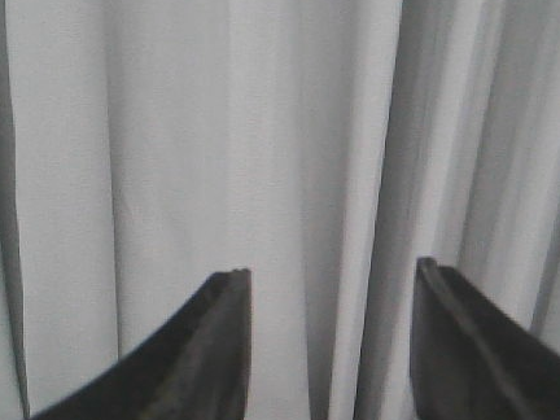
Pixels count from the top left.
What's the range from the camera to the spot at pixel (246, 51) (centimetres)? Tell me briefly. 51.6 cm or so.
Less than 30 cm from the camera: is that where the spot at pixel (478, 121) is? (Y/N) N.
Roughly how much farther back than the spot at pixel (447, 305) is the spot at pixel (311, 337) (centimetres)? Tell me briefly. 56.2 cm behind.
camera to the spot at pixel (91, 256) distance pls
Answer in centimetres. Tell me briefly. It's 58.5 cm away.
